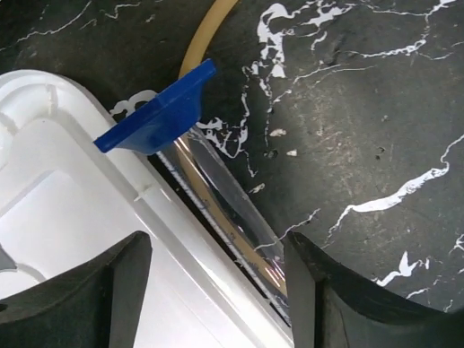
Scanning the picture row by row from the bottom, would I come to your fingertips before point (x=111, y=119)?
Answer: yes
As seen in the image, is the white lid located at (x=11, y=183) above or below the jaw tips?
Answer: above
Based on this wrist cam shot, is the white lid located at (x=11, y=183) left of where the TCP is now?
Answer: yes
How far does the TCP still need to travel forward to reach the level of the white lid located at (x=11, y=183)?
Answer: approx. 0.046m
